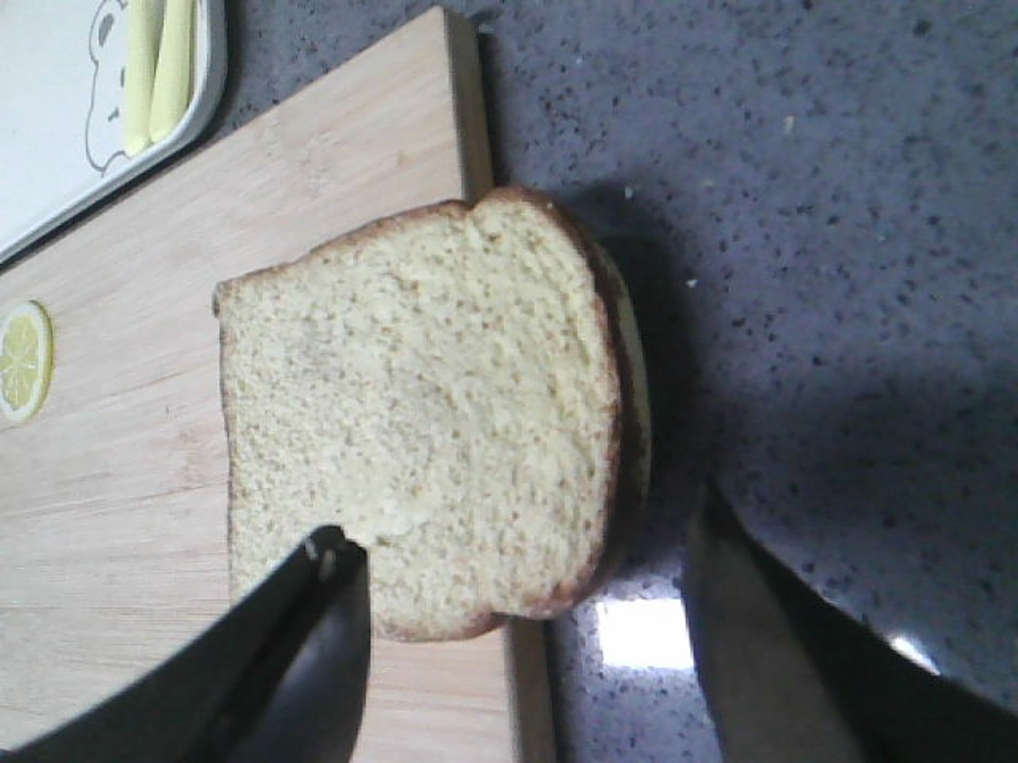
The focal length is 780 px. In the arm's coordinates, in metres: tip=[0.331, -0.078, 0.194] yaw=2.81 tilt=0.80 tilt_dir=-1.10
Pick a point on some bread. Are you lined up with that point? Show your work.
Bread: at (436, 388)
Spot straight below the gripper: (741, 542)
Error right in the image ~ -0.063 m
Error up in the image ~ 0.040 m
Image right, in the arm's axes = (cos(yaw), sin(yaw)) = (cos(2.81), sin(2.81)) = (-0.946, 0.326)
Image up, in the arm's axes = (-sin(yaw), cos(yaw)) = (-0.326, -0.946)
Move = error right * image right + error up * image up = -0.063 * (-0.946, 0.326) + 0.040 * (-0.326, -0.946) = (0.047, -0.058) m
Goal = tip + move = (0.331, -0.078) + (0.047, -0.058) = (0.378, -0.136) m
Length of the move = sqrt(0.047**2 + (-0.058)**2) = 0.075 m
Lined up (within 0.02 m)? 0.075 >= 0.02, so no
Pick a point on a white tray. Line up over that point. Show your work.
White tray: at (66, 159)
Spot straight below the gripper: (741, 542)
Error right in the image ~ -0.348 m
Error up in the image ~ 0.192 m
Image right, in the arm's axes = (cos(yaw), sin(yaw)) = (cos(2.81), sin(2.81)) = (-0.946, 0.326)
Image up, in the arm's axes = (-sin(yaw), cos(yaw)) = (-0.326, -0.946)
Move = error right * image right + error up * image up = -0.348 * (-0.946, 0.326) + 0.192 * (-0.326, -0.946) = (0.267, -0.295) m
Goal = tip + move = (0.331, -0.078) + (0.267, -0.295) = (0.598, -0.373) m
Length of the move = sqrt(0.267**2 + (-0.295)**2) = 0.398 m
Lined up already (within 0.02 m)? 0.398 >= 0.02, so no
